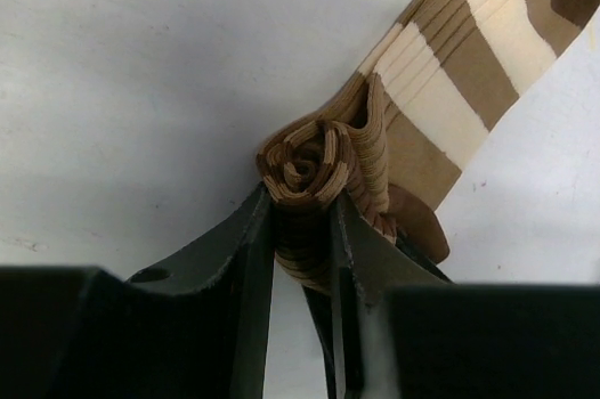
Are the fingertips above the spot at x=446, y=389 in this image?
Yes.
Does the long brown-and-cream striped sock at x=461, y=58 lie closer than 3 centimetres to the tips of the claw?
no
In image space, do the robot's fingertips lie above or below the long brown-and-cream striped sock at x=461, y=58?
The robot's fingertips appear below the long brown-and-cream striped sock at x=461, y=58 in the image.
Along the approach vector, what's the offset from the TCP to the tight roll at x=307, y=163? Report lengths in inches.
Around 0.2 inches forward.
